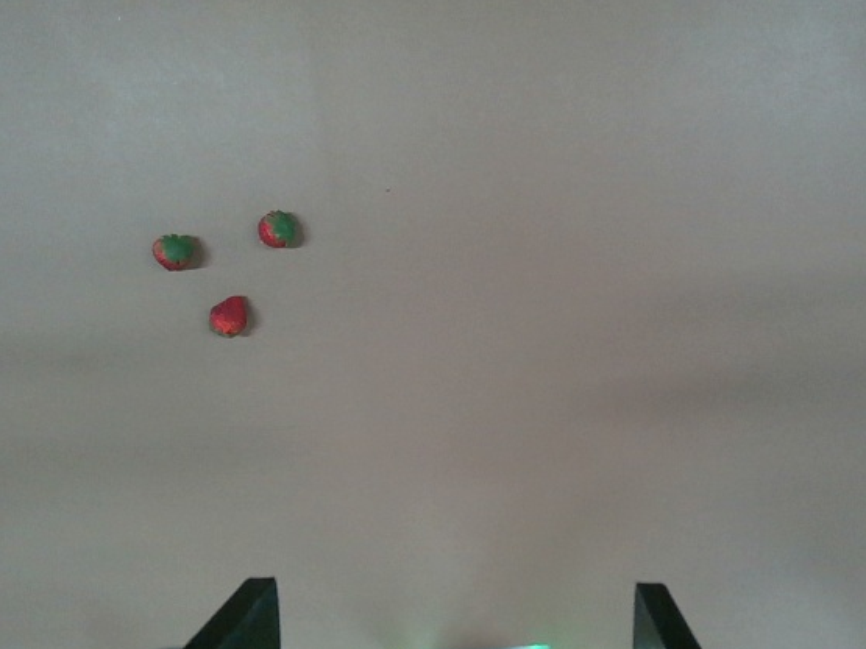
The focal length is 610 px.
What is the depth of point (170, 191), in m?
0.537
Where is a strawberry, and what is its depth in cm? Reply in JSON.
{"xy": [276, 230], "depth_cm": 53.4}
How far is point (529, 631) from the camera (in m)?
0.708
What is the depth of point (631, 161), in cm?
54.0
